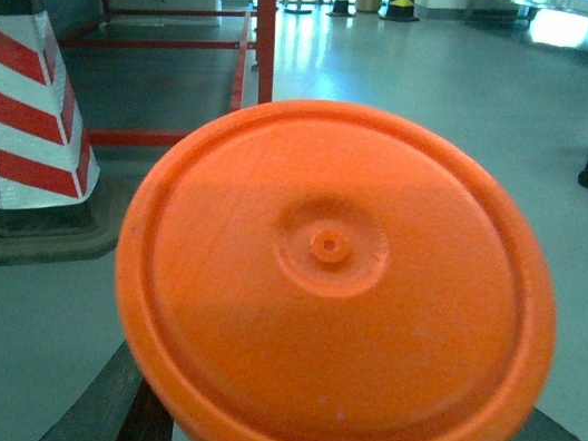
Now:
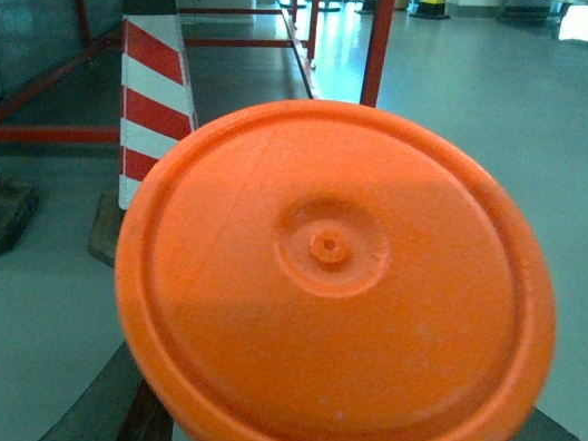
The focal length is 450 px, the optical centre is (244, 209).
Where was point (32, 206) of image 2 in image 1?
out of view
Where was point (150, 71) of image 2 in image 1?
[11, 72]
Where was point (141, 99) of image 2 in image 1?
[5, 100]
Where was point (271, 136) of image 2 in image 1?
moved
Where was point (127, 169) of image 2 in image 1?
out of view
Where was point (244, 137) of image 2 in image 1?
moved
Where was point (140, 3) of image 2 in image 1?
out of view
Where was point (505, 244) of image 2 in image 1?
on the gripper
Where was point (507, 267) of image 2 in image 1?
on the gripper
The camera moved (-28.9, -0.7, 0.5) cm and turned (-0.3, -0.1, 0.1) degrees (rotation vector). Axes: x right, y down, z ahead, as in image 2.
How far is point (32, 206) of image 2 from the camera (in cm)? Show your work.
Same point in image 1: out of view, so can't triangulate
Estimated depth ≈ 119.9 cm
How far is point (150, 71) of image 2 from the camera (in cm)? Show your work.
Same point in image 1: (11, 72)
Lens distortion: small
Corrected for the turn = (11, 72) rotated by (0.3, 0.1, -0.1) degrees = (11, 70)
Parallax in x = 11 - 150 = -139 px
Pixels from centre = 11 - 244 = -233 px
Depth = (focal length * move right - pixels from centre * move ahead) / parallax = (450 * (-28.9) - (-233) * 0.5) / (-139) = (-13005 - (-116.5)) / (-139) = -12888.5 / (-139) = 92.7 cm
